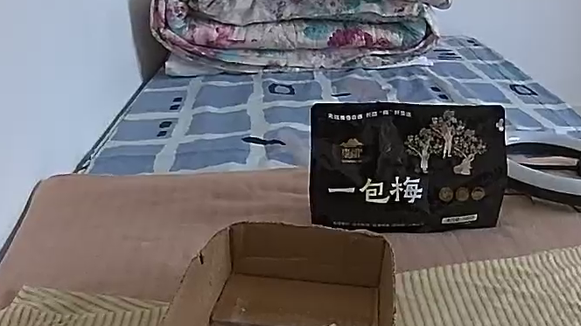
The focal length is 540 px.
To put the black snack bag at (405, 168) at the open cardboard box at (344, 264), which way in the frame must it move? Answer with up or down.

down

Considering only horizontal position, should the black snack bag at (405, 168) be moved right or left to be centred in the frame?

left

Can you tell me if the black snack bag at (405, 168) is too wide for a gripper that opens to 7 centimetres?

Yes.

